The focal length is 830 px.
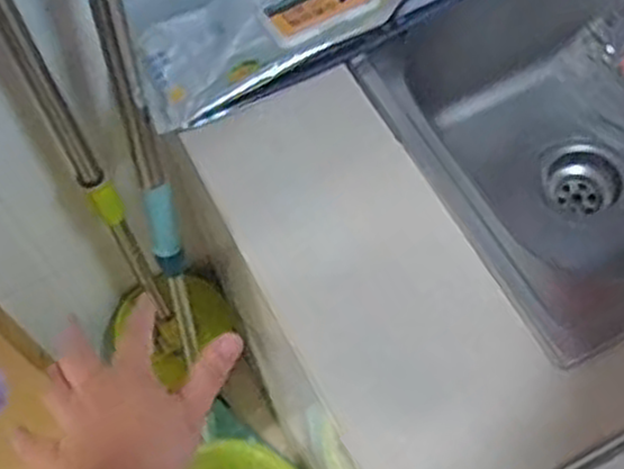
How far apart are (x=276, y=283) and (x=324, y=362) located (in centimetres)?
7.5

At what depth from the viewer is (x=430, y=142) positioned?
72.5cm

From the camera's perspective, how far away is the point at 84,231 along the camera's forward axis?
3.215ft

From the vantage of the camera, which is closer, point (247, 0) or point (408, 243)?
point (408, 243)

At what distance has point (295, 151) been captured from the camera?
2.354 feet

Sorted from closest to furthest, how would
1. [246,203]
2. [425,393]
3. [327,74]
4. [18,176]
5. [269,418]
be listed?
[425,393], [246,203], [327,74], [18,176], [269,418]

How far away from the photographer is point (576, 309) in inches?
25.31

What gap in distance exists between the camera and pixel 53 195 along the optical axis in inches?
36.21

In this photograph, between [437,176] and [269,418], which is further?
[269,418]

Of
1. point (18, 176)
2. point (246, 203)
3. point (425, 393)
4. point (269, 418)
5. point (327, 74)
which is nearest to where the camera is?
point (425, 393)

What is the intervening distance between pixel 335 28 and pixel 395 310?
0.262m

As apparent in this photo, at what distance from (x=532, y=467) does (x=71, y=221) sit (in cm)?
60.3

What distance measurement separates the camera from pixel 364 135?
0.727m

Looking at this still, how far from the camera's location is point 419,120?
0.735m

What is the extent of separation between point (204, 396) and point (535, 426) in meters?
0.269

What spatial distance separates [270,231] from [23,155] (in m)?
0.319

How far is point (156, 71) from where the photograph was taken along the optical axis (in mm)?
728

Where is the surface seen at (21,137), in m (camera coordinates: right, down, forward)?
(-0.285, -0.095, 0.820)

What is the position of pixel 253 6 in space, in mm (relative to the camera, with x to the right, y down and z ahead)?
(-53, -208, 762)

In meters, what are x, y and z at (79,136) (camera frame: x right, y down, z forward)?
(-0.210, -0.088, 0.752)

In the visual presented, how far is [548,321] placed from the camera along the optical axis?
25.23 inches

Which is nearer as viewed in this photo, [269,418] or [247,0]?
[247,0]

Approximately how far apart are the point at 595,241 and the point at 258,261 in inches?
16.51
